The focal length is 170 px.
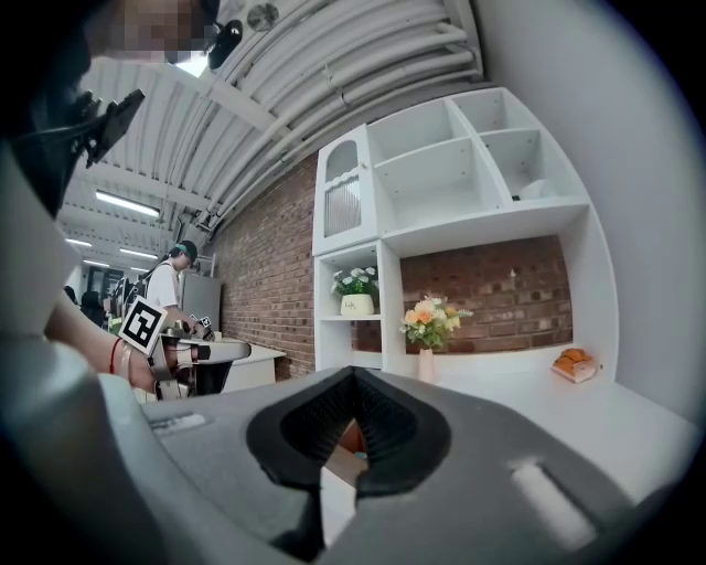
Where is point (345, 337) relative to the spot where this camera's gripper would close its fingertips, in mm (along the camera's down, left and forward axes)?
(208, 31, 658)

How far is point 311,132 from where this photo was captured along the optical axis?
1.219 m

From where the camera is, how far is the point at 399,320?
62.1 cm

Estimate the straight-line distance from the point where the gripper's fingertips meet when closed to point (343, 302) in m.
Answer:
0.532

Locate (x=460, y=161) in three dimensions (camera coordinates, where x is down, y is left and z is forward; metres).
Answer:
(-0.485, -0.429, 0.515)

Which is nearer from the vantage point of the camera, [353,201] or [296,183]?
[353,201]

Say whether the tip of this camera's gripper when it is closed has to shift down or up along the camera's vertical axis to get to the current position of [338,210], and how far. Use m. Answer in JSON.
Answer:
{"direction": "up", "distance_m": 0.347}

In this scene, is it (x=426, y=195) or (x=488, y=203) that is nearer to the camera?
(x=488, y=203)

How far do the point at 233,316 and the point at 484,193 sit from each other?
2428 millimetres

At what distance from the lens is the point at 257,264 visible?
5.087ft

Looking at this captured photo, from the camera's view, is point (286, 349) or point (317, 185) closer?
point (317, 185)

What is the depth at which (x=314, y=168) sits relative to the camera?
1323 mm

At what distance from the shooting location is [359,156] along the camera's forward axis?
0.628 meters

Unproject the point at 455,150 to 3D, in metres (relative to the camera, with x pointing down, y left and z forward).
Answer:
(-0.494, -0.379, 0.471)

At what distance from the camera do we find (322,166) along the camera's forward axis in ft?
2.464

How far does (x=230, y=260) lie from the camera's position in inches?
79.09

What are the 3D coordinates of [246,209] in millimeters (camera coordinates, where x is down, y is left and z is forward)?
(-1030, 1514, 2001)

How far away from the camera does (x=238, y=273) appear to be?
1779 mm

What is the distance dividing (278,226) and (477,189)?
4.998 ft

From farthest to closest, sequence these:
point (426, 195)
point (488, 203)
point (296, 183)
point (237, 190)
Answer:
point (237, 190) > point (296, 183) > point (426, 195) > point (488, 203)

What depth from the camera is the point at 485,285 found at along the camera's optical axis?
0.599 metres

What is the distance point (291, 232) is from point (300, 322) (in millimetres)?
746

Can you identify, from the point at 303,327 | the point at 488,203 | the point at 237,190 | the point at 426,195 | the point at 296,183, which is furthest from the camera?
the point at 237,190

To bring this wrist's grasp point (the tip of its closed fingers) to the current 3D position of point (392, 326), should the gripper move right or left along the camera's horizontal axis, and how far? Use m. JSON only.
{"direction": "right", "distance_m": 0.133}

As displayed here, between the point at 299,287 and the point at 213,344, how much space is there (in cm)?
101.5

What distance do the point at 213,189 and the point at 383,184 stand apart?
2.950m

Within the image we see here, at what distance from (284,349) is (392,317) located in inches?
39.64
